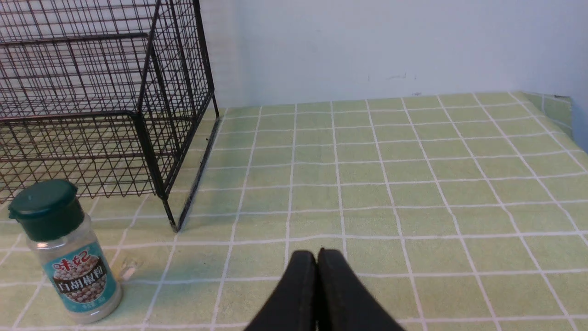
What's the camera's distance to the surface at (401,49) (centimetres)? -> 53.9cm.
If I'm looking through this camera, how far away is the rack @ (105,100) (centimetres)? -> 57.0cm.
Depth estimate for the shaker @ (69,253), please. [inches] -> 10.6in.
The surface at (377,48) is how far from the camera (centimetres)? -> 53.8cm.
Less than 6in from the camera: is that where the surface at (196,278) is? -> No.
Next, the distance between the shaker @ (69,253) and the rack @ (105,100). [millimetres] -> 356mm.
